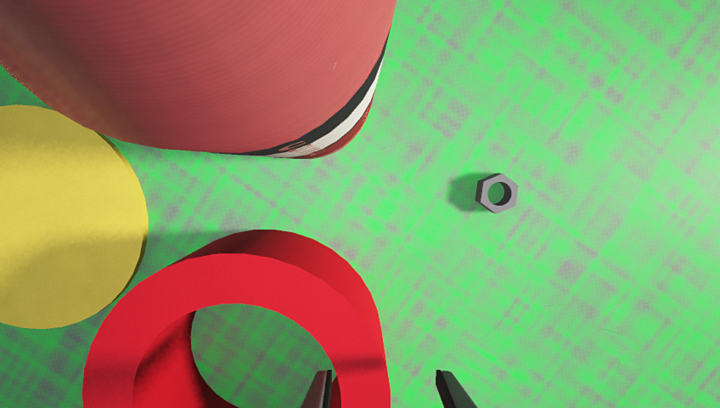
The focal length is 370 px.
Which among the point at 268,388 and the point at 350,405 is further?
the point at 268,388

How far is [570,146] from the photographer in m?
0.175

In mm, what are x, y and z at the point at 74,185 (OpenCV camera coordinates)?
(-131, -8, 171)

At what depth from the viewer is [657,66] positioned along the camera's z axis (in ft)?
0.561

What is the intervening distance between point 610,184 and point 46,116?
0.261m

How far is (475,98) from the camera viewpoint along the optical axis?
0.564ft

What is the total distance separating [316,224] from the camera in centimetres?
17.8

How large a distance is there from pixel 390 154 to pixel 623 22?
0.120 meters

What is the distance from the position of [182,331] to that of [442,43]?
0.177 meters

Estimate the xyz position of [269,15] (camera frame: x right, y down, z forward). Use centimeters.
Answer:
(-0.9, -1.8, 3.6)

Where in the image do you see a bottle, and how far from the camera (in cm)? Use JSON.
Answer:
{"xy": [204, 70], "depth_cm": 3.8}

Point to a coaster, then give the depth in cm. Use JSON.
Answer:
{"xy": [64, 219], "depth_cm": 17.2}

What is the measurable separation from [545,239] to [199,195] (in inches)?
6.55

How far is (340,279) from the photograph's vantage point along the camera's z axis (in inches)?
5.81

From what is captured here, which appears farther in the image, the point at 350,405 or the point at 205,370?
the point at 205,370

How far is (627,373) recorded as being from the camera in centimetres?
18.7

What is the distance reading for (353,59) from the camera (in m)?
0.049

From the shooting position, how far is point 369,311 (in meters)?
0.152

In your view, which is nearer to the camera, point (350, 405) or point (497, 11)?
point (350, 405)

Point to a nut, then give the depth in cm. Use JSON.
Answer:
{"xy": [507, 196], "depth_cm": 17.3}
